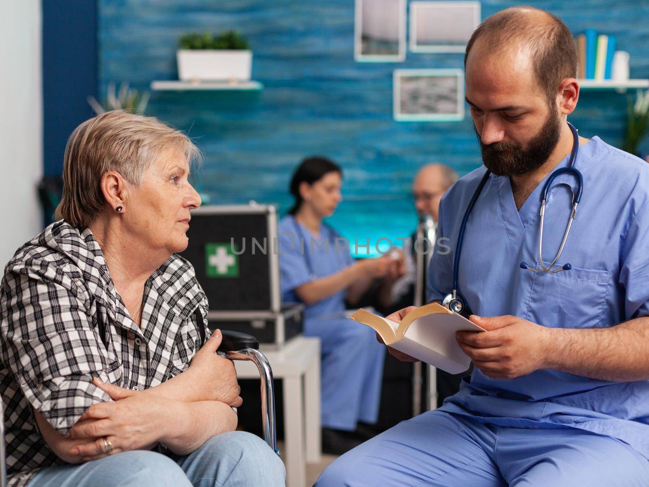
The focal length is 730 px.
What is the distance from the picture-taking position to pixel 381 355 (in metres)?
3.30

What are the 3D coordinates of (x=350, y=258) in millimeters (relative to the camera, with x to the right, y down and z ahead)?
(123, 70, 3479)

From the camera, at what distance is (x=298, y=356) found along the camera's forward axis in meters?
2.49

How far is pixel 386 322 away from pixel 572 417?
363mm

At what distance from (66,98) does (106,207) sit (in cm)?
279

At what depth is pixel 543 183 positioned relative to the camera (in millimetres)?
1366

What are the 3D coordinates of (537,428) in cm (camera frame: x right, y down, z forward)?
(38, 33, 129)

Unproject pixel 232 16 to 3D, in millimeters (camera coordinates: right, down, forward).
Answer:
(-490, -1206, 3870)

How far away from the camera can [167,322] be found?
1.44m

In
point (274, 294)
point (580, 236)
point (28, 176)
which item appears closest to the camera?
point (580, 236)

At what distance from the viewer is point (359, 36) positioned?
3.84 meters

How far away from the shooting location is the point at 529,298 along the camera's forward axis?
4.34ft

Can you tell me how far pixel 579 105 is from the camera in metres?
3.78

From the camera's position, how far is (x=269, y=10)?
3.87 meters

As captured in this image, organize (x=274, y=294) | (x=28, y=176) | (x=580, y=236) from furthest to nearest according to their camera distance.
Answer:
(x=28, y=176) > (x=274, y=294) > (x=580, y=236)

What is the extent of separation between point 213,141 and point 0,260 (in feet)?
4.01

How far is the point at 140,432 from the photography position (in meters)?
1.21

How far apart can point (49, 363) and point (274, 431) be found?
0.51 m

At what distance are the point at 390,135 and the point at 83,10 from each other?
177cm

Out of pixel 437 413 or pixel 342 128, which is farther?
pixel 342 128

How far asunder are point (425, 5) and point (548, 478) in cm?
313

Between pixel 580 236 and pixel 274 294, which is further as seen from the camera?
pixel 274 294
